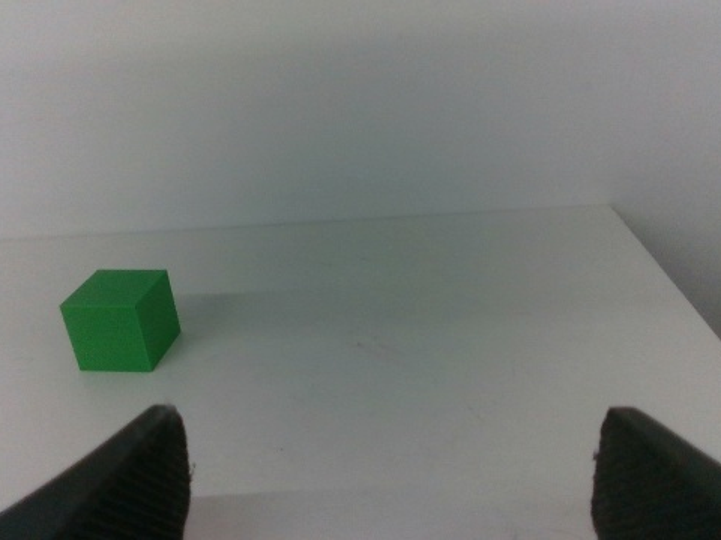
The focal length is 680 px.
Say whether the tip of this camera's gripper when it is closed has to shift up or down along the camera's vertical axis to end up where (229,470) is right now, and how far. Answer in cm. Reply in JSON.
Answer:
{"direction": "down", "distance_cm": 7.7}

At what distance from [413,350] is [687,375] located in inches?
6.71

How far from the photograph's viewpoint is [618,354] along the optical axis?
44.5 cm

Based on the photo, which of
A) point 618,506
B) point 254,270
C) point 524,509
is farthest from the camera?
point 254,270

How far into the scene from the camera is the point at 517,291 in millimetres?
527

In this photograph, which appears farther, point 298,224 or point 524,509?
point 298,224

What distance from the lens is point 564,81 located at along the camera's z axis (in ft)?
2.006

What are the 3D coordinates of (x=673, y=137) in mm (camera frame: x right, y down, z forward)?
(290, -123, 634)

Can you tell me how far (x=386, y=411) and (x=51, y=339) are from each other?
0.260 m

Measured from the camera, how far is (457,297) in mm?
522

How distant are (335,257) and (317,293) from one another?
65 millimetres

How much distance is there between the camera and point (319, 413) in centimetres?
40.9

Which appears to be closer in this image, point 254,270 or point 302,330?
point 302,330

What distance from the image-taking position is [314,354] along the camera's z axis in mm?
465

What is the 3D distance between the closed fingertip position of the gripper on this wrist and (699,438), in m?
0.313

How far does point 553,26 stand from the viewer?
58.9 cm

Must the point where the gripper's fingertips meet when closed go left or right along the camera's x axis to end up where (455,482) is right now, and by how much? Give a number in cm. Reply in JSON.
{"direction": "right", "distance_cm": 4.3}

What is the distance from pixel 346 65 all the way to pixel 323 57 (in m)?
0.021

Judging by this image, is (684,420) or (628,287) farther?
(628,287)

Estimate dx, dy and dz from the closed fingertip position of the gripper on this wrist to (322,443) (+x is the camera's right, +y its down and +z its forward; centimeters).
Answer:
(-2.8, 6.6, 26.5)

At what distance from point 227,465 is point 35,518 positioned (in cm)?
30.6

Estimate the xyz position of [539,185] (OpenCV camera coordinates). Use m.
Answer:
(0.173, -0.082, 0.658)

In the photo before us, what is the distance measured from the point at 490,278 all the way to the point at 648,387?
0.165 metres

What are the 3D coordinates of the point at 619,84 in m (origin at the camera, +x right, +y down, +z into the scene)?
(0.232, -0.166, 0.611)

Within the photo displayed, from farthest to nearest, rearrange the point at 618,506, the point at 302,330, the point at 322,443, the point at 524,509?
the point at 302,330 → the point at 322,443 → the point at 524,509 → the point at 618,506

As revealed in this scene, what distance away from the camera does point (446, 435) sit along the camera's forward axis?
38.4 centimetres

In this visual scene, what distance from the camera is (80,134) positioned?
0.629m
